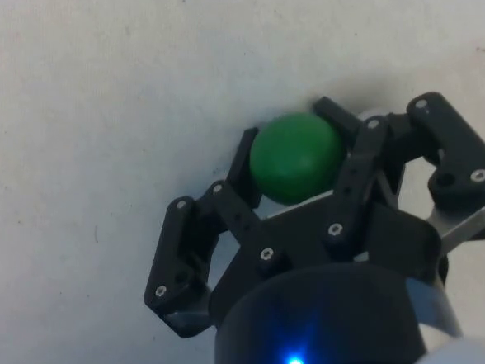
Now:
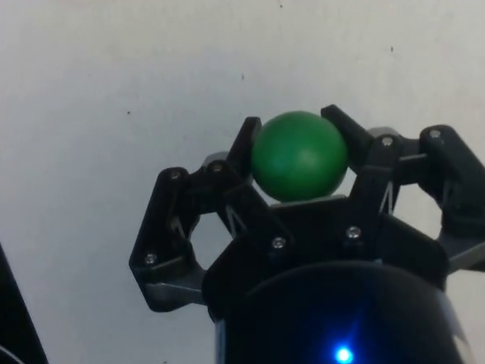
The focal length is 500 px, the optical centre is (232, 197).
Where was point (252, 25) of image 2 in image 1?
out of view
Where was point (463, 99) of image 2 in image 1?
[339, 25]
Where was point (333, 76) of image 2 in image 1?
[105, 78]
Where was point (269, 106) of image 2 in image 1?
[41, 163]
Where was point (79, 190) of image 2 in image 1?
out of view
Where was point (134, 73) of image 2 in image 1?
out of view
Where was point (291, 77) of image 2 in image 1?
[41, 107]
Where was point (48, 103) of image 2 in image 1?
out of view
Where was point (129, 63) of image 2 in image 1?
out of view
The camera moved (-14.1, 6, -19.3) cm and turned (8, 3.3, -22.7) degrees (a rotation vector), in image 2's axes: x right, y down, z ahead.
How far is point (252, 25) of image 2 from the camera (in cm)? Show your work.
Same point in image 1: out of view, so can't triangulate
Depth by eye ≈ 42.3 cm
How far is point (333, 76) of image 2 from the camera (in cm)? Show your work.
Same point in image 1: (105, 78)
Lens distortion: small
With the camera's turn undone = (105, 78) rotated by (-8, -3.3, 22.7) degrees = (121, 103)
Shift in x = 121 - 333 = -212 px
Pixels from centre = 121 - 232 = -111 px
Depth = (focal length × move right - pixels from centre × move ahead) / shift = (500 × (-14.1) - (-111) × (-19.3)) / (-212) = (-7050 - 2142.3) / (-212) = -9192.3 / (-212) = 43.4 cm
